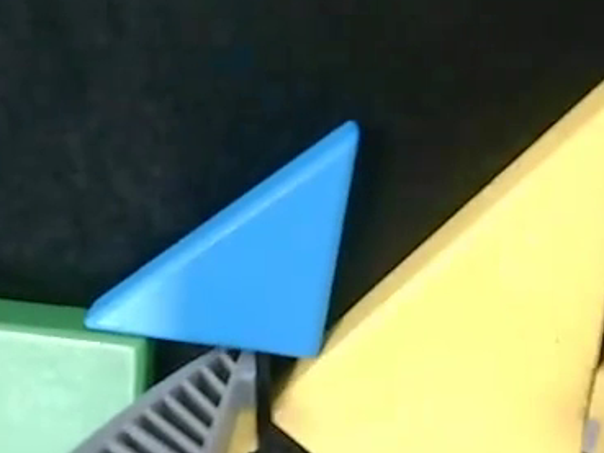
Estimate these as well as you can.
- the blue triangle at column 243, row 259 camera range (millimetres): 97
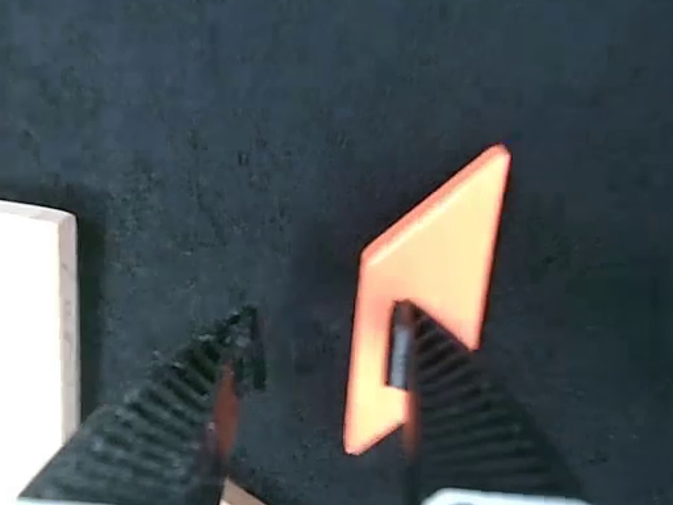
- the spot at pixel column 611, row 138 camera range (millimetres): 123
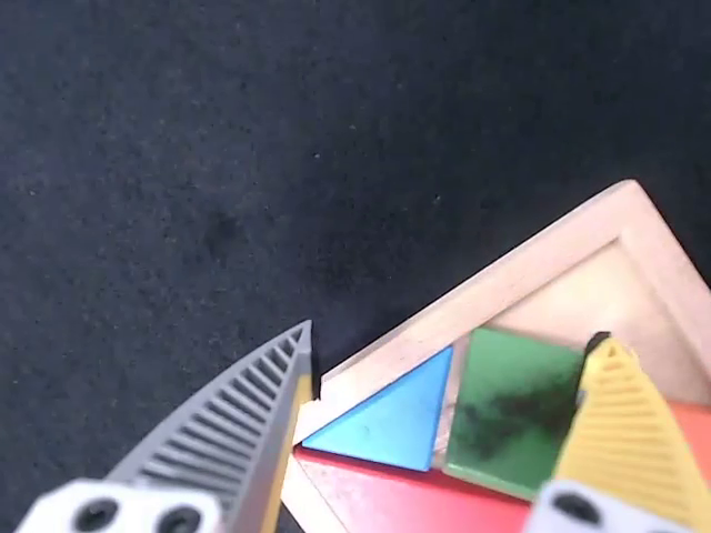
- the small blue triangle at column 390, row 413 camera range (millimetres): 132
